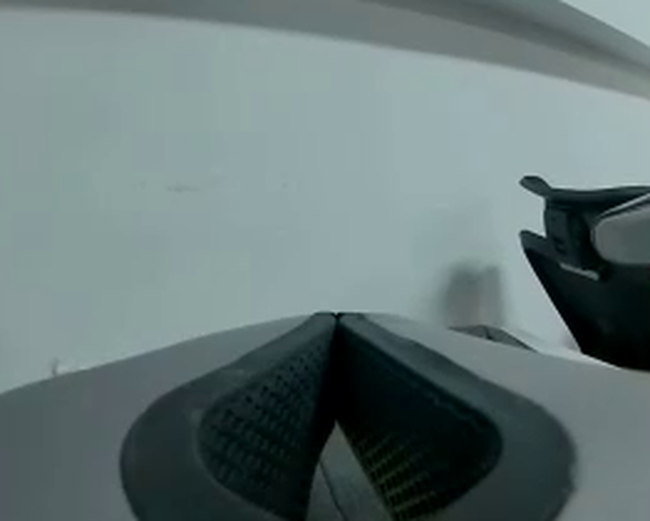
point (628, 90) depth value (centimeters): 120.3
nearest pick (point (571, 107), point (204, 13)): point (204, 13)
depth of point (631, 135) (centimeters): 125.2
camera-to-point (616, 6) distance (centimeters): 82.5
